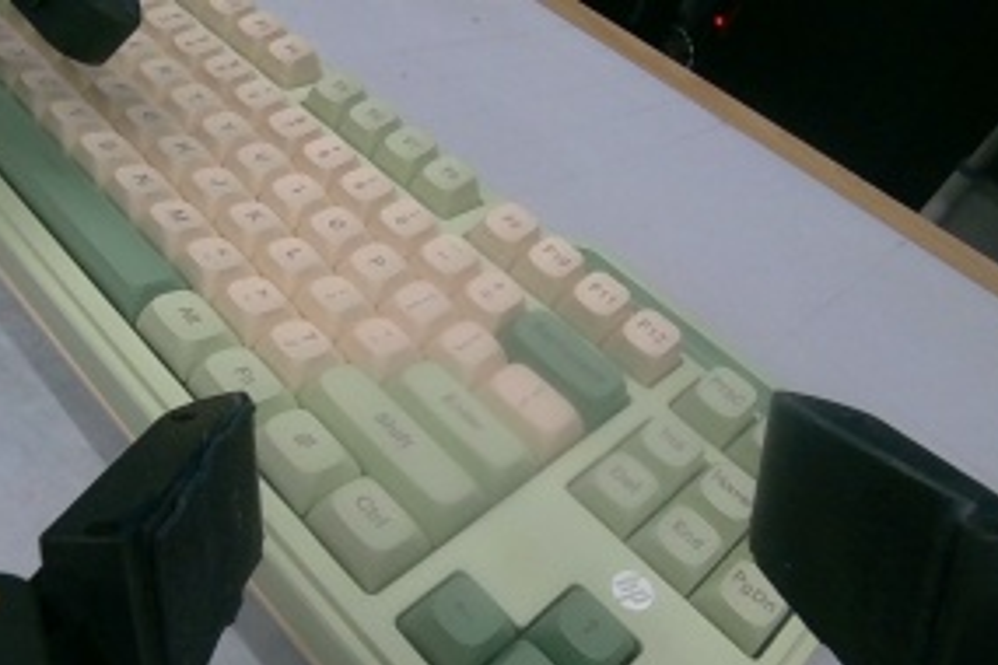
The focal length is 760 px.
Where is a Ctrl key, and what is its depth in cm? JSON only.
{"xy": [372, 537], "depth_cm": 16.0}
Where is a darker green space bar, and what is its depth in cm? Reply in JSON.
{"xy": [89, 225], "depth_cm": 20.2}
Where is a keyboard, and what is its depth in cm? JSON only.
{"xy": [239, 232], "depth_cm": 21.5}
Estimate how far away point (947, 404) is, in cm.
30.6
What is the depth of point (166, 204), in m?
0.212
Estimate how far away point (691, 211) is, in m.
0.357
